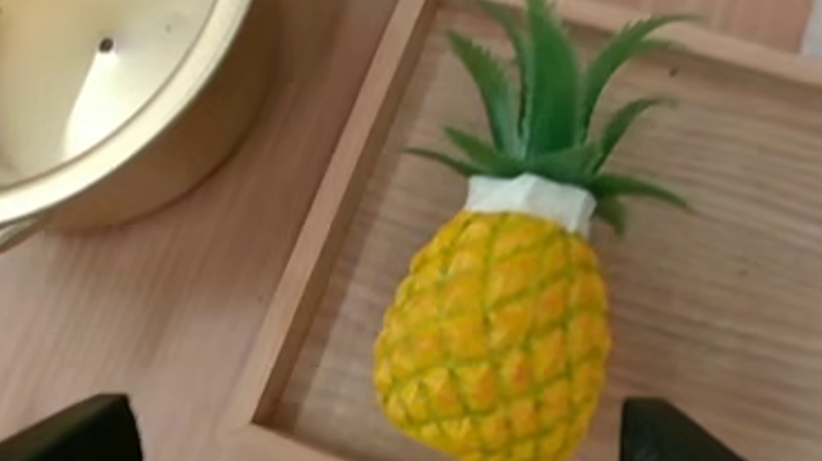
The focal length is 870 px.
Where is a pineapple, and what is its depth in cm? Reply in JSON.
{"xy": [495, 344], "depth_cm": 19.8}
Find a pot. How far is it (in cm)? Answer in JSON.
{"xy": [18, 23], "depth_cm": 30.0}
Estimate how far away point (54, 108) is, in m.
0.292
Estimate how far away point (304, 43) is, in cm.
30.2
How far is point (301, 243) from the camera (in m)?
0.256
